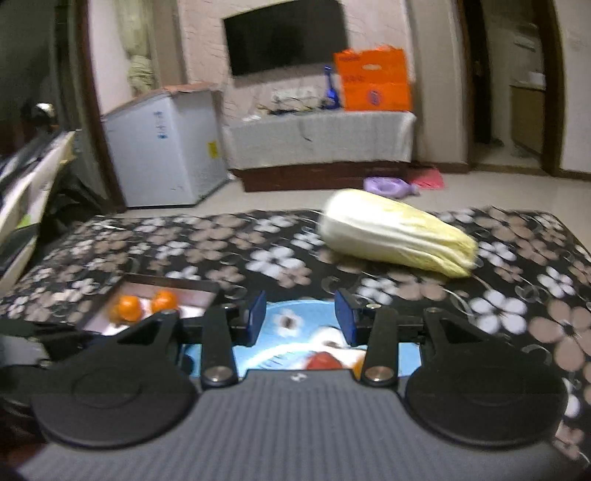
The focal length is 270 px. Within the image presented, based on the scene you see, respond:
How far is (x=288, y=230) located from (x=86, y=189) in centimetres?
132.0

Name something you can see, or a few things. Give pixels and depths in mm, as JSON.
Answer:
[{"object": "plate", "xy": [296, 309], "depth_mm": 256}]

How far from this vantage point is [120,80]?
1.833 meters

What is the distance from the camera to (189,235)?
49.7 cm

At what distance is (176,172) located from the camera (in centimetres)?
179.0

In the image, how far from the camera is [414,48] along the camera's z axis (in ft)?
4.943

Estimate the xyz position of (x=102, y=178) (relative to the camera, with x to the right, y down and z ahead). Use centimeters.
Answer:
(-177.1, -43.8, 196.1)

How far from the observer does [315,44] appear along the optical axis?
1.661m

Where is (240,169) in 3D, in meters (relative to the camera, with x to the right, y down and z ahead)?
(-0.428, -0.416, 1.916)

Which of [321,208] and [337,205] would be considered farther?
[321,208]

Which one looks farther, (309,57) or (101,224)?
(309,57)

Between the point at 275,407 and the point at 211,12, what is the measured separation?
2.552m

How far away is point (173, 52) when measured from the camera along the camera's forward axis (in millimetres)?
1874

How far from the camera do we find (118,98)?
1.857 m

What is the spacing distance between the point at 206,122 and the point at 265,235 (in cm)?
184.2

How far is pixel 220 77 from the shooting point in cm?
197.4

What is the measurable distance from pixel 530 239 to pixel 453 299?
21.3 centimetres

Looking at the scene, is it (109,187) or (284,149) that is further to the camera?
(109,187)
